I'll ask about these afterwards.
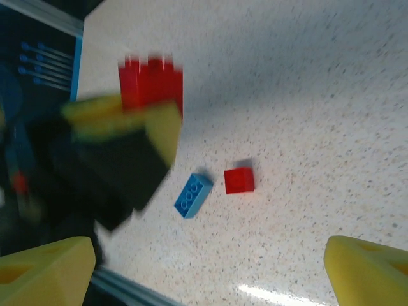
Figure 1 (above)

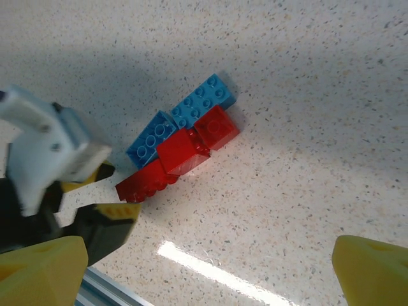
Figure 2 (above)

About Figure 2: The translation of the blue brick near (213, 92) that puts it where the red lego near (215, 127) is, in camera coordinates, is 0.2 cm to the right, 3.6 cm down and 0.9 cm back.
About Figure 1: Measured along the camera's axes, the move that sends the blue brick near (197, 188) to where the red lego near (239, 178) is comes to 5.5 cm to the right, 1.9 cm up and 4.8 cm back.
